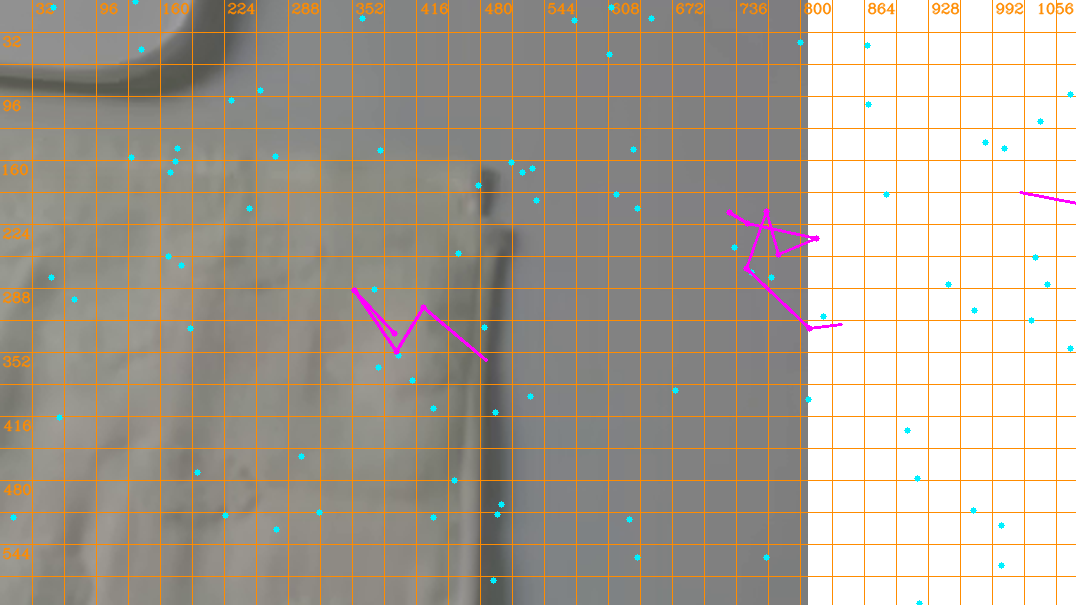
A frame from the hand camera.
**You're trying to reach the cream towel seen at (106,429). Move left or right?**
Left.

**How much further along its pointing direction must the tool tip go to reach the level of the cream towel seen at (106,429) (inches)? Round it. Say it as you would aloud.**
Ten inches.

